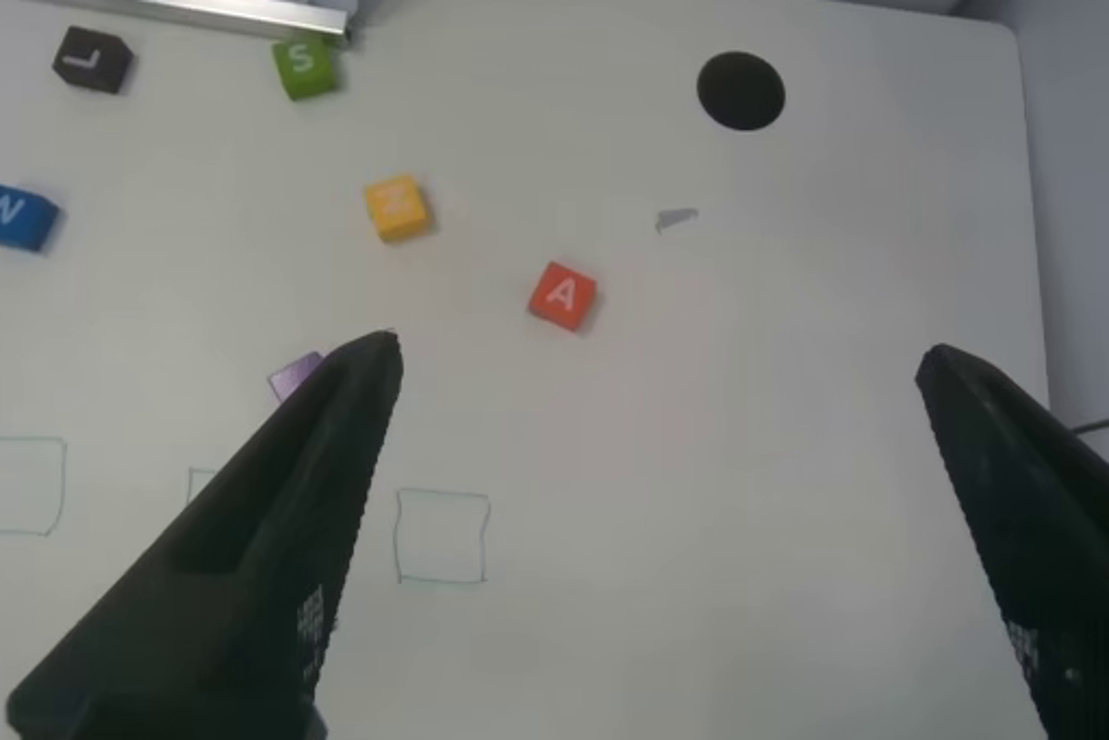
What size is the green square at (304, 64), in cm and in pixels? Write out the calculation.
True size ≈ 3.1 cm
Endpoints: (298, 42), (313, 94)
Size in pixels = √((313 − 298)² + (94 − 42)²) = 54 px
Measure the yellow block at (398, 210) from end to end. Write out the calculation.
True size ≈ 3.5 cm
Endpoints: (388, 180), (407, 237)
Size in pixels = √((407 − 388)² + (237 − 180)²) = 60 px
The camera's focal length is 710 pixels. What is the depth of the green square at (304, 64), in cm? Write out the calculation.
Depth = focal length × true size / size in pixels = 710 × 3.1 / 54 = 40.8 cm
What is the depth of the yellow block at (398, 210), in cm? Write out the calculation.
Depth = focal length × true size / size in pixels = 710 × 3.5 / 60 = 41.4 cm
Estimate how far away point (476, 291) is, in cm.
41.5
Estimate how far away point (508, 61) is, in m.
0.450
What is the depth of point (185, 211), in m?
0.407
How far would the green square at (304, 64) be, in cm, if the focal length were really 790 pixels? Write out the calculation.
Depth = focal length × true size / size in pixels = 790 × 3.1 / 54 = 45.4 cm
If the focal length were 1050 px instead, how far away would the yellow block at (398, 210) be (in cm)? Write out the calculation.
Depth = focal length × true size / size in pixels = 1050 × 3.5 / 60 = 61.2 cm
